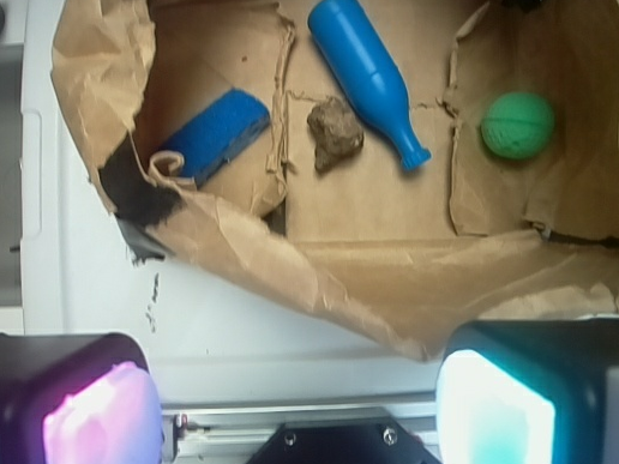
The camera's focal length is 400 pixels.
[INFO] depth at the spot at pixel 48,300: 9.3 in
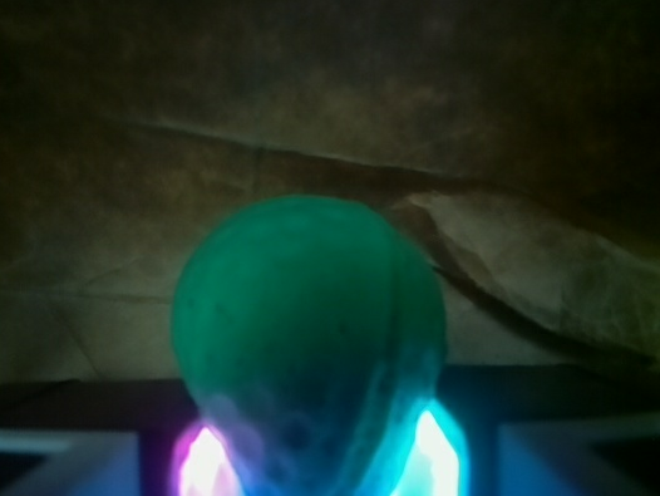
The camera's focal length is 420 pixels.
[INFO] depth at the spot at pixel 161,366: 2.6 in
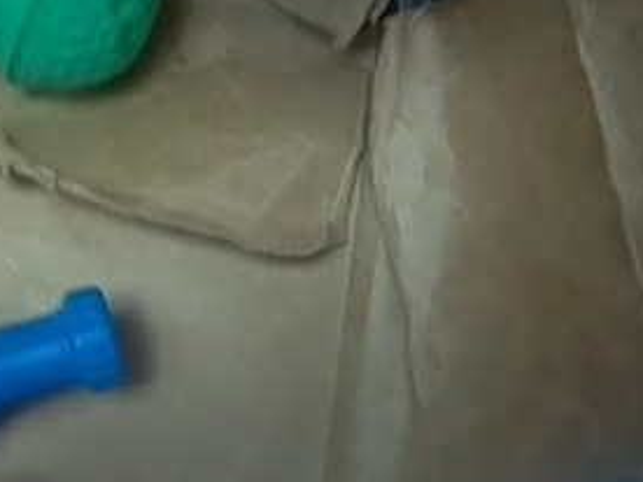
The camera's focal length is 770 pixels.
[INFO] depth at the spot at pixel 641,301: 4.4 in
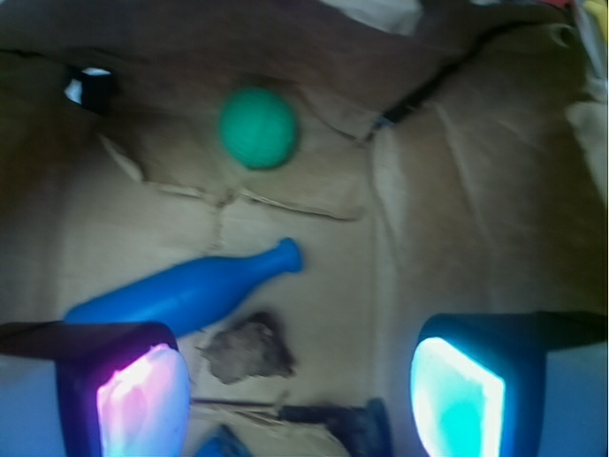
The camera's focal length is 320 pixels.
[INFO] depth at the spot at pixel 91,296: 6.1 in
